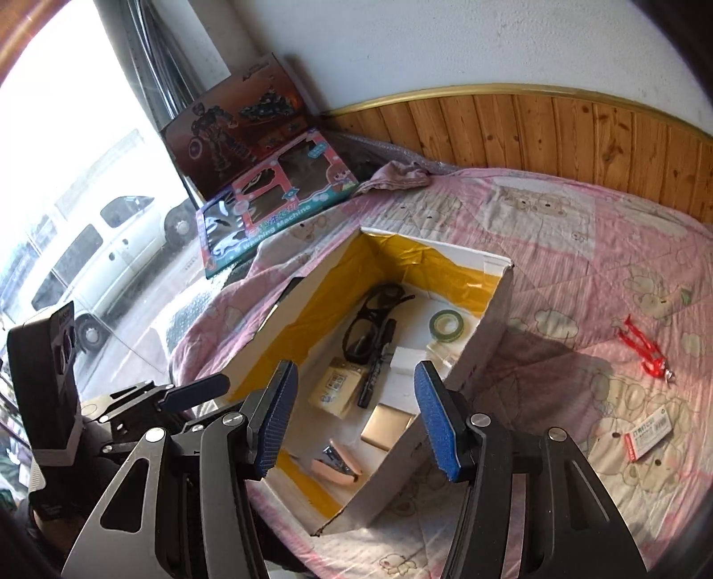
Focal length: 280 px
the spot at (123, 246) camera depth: 3.119 metres.
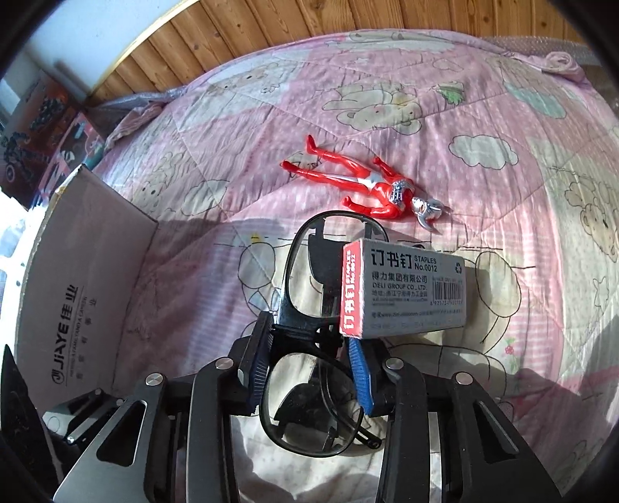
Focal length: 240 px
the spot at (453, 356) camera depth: 0.105 metres.
